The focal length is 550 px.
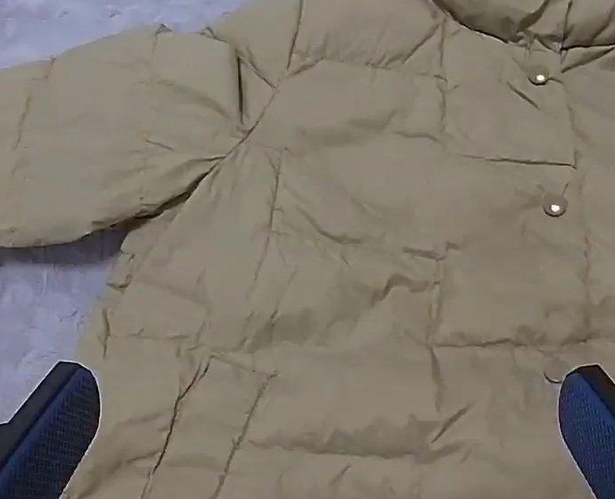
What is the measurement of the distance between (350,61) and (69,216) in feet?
0.706

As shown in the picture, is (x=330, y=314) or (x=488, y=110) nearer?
(x=330, y=314)

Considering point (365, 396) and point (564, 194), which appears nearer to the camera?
point (365, 396)

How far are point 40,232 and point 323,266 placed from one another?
0.188 metres

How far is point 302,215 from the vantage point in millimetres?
331

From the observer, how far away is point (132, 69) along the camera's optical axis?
1.215 ft

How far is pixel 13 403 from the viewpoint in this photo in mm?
323

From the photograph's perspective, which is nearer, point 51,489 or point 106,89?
point 51,489

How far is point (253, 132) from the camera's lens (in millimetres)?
350

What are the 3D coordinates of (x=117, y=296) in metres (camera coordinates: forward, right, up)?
(0.333, -0.120, -0.031)

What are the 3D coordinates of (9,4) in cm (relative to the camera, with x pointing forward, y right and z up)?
(46.1, -30.6, 24.2)

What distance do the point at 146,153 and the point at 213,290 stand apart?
0.334 ft

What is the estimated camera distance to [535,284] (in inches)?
11.58

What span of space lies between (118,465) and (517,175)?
0.964 ft

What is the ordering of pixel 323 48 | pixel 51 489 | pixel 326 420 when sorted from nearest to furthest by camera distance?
1. pixel 51 489
2. pixel 326 420
3. pixel 323 48

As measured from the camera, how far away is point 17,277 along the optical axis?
1.168ft

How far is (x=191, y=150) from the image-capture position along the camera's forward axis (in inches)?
13.55

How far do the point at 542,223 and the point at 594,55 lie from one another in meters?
0.148

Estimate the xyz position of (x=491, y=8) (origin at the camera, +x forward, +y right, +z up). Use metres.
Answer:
(0.346, 0.130, 0.168)

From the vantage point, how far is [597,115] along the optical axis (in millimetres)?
336

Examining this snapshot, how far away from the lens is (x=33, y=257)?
360 millimetres

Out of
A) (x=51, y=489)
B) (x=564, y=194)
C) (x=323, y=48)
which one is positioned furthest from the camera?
(x=323, y=48)

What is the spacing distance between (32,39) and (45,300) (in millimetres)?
254
